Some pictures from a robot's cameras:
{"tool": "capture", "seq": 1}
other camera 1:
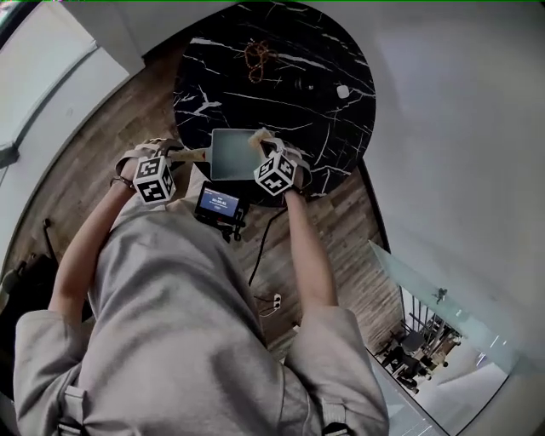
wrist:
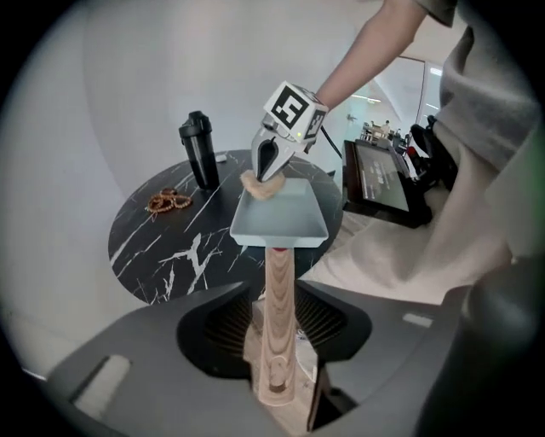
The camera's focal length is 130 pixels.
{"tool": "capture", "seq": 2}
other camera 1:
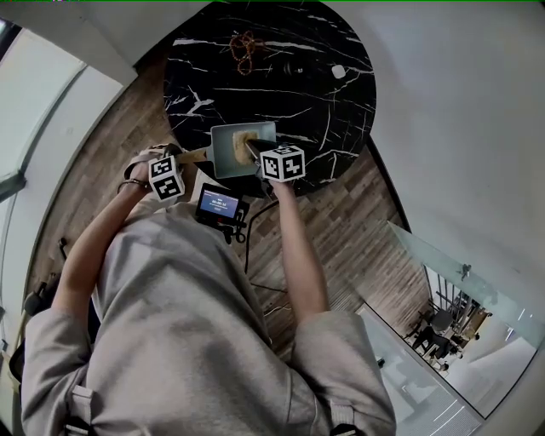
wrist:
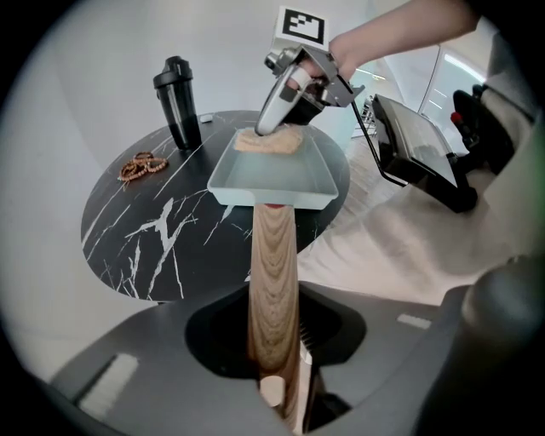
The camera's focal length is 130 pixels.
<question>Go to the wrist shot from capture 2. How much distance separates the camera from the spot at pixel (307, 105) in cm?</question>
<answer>16 cm</answer>
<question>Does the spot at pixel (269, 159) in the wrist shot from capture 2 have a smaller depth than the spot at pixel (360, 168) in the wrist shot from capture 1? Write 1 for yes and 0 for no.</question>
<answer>0</answer>
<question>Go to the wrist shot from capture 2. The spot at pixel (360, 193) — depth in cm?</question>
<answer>128 cm</answer>
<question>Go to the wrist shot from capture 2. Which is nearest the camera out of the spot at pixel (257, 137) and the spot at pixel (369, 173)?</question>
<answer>The spot at pixel (257, 137)</answer>
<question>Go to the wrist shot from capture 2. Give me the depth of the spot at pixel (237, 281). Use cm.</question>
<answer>12 cm</answer>
